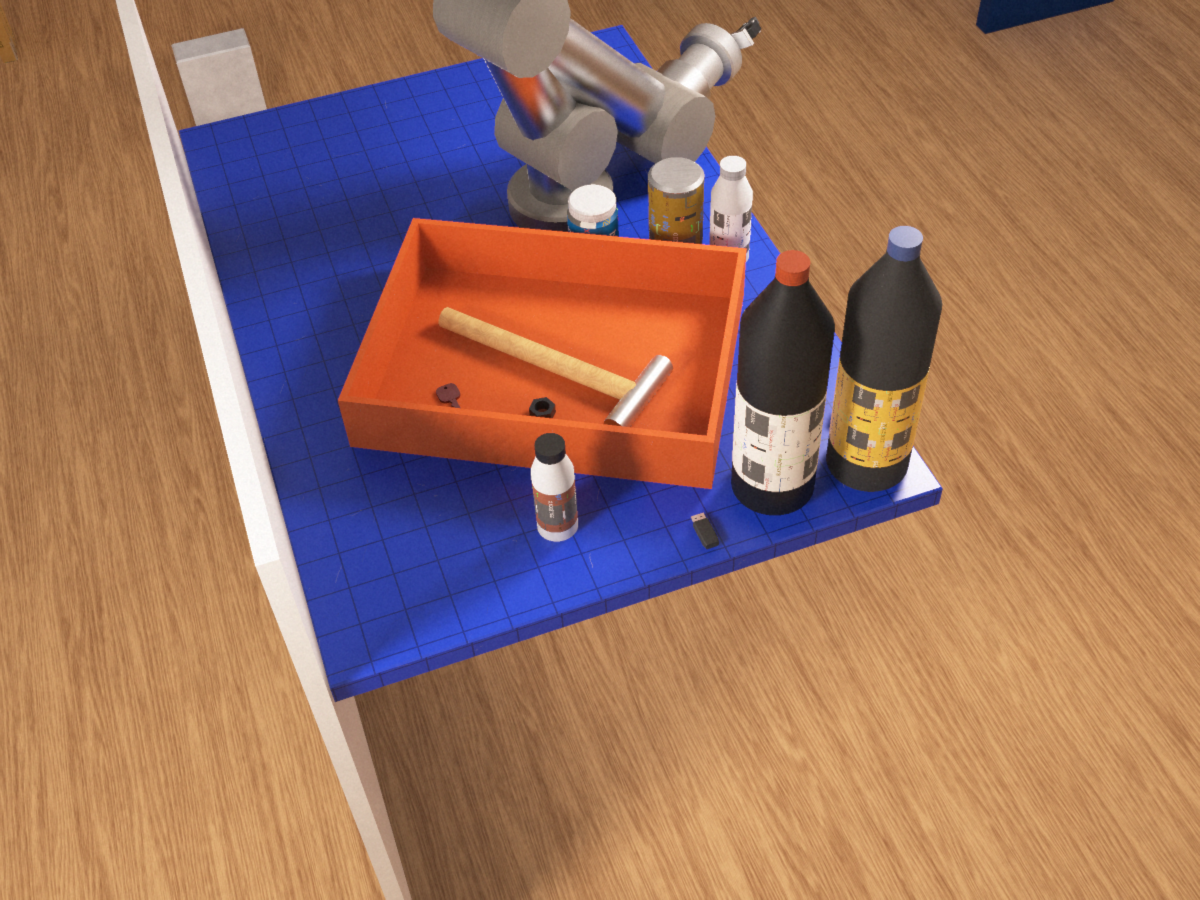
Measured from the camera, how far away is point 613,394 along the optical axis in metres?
1.515

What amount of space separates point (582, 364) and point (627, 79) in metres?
0.360

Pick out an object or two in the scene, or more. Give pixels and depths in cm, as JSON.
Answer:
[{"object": "plug", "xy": [705, 531], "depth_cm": 139.6}, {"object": "bottle", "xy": [554, 489], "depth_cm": 134.2}]

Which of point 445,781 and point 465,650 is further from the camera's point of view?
point 445,781

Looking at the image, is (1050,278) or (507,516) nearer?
(507,516)

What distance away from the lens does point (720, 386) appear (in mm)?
1437

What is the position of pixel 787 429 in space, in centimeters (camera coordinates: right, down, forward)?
(18.1, -2.0, 131.5)

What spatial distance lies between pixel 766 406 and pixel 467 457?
0.356 meters

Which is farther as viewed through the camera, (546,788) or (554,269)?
(546,788)

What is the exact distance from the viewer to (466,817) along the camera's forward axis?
6.841ft

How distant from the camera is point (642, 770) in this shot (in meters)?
2.125

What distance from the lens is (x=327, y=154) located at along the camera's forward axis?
72.62 inches

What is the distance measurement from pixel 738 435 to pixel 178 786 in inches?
48.67

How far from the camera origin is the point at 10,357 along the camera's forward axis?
277.5cm

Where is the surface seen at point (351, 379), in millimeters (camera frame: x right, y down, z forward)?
(-267, -76, 1464)

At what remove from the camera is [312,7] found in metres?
3.588

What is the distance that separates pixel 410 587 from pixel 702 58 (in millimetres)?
817

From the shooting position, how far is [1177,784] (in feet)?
6.815
